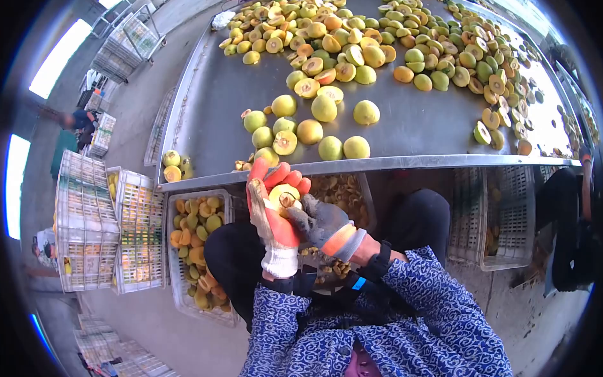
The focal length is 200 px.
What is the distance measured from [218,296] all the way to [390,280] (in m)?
0.660

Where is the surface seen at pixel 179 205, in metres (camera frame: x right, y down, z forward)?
(-0.522, 0.071, 0.726)

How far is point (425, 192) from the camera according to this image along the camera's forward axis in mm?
328

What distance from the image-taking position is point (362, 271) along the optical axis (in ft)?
1.000

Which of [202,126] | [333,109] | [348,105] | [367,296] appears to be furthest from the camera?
[202,126]

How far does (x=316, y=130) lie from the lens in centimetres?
46.5

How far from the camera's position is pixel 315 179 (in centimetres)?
70.9

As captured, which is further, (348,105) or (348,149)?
(348,105)

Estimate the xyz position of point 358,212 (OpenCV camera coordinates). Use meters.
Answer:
(0.182, 0.077, 0.605)

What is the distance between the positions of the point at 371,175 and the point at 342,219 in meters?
0.569

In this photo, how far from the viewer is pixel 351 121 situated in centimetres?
47.8

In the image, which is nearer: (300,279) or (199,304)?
(300,279)

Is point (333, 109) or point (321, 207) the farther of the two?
point (333, 109)

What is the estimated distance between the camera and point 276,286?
0.315 m

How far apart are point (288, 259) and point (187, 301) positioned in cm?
75.3

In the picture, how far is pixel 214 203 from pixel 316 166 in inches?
17.61

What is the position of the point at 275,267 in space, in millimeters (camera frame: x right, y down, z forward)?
(-45, 135, 318)

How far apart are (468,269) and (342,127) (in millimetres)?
839

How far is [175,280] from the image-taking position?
67.6 cm

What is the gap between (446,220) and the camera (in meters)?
0.295

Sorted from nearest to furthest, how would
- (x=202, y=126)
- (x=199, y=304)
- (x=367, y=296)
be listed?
(x=367, y=296)
(x=202, y=126)
(x=199, y=304)

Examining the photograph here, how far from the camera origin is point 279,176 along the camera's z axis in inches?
13.88

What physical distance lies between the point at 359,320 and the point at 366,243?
6.66 inches
